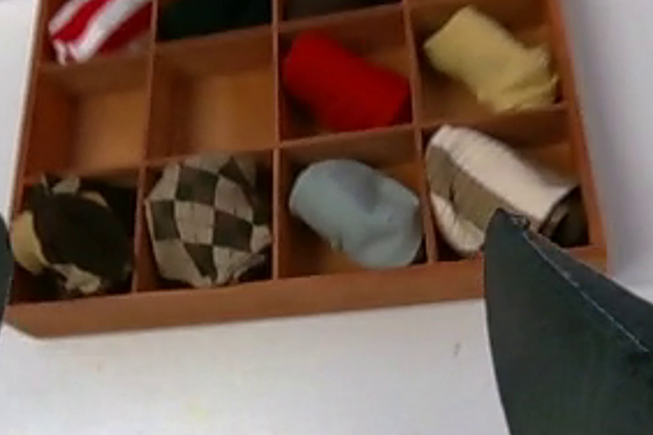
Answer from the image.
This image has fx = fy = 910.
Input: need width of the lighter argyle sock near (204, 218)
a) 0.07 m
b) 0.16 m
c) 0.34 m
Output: a)
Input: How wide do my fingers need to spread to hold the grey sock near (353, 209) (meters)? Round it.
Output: 0.05 m.
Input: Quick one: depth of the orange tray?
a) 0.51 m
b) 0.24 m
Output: a)
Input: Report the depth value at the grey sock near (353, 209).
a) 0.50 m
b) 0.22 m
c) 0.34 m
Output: a)
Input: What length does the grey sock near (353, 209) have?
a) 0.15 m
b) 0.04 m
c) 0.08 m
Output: c)
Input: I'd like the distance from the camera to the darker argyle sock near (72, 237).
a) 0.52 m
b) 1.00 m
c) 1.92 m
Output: a)
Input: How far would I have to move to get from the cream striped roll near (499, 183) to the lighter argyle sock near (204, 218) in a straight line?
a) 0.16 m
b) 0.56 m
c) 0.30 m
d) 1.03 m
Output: a)
